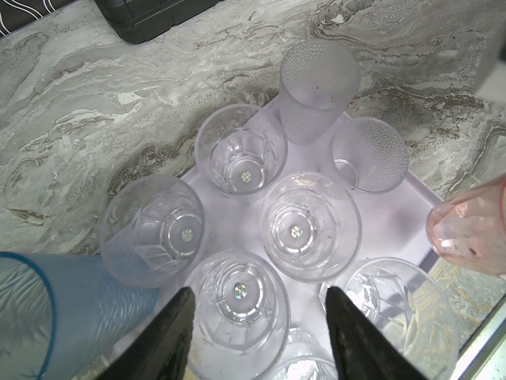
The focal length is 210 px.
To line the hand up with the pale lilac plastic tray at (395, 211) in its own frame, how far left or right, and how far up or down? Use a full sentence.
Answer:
To center the pale lilac plastic tray at (395, 211) on the tool axis, the gripper moves 16.6 centimeters to the right and 6.3 centimeters down.
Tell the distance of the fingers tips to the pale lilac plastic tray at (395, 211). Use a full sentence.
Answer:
The distance separating the pale lilac plastic tray at (395, 211) from the fingertips is 23.5 centimeters.
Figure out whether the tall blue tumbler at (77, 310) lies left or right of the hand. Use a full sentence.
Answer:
To line up with the tall blue tumbler at (77, 310), the gripper must shift left.
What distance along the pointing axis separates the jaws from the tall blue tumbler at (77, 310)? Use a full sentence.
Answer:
Only counting the approach direction, the tall blue tumbler at (77, 310) is forward of the fingertip plane by 1.3 centimeters.
